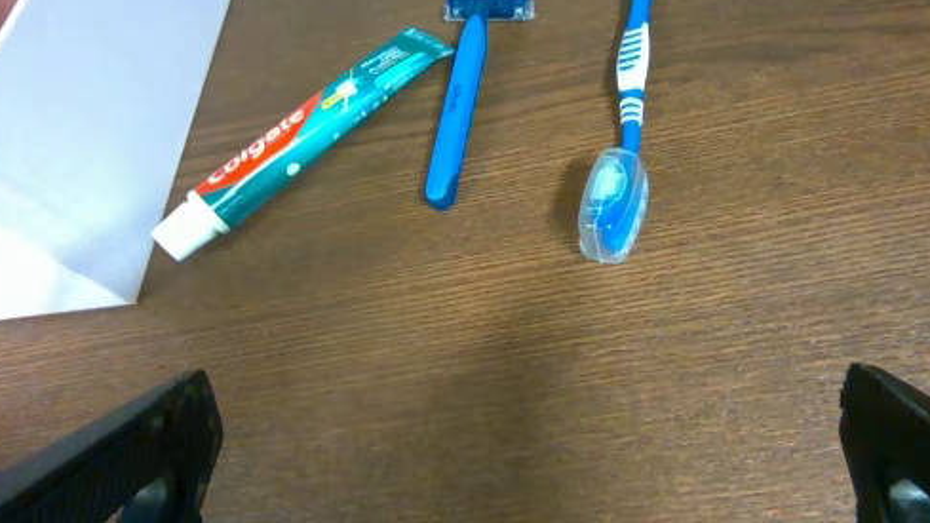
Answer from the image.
Prompt: I'm wondering whether the toothpaste at (259,172) is less wide than 1.7 in.
A. No B. Yes
Response: B

Prompt: Need the farther of the toothpaste at (259,172) and the blue plastic razor at (487,8) from the camera.
A. the toothpaste B. the blue plastic razor
Response: B

Prompt: Guess how far the blue-and-white toothbrush at (609,212) is from the lens.
A. 8.2 in B. 13.9 in
Response: A

Prompt: How long is the toothpaste at (259,172), measured along its longest visible side?
A. 5.6 in B. 8.2 in C. 3.8 in D. 11.9 in
Response: A

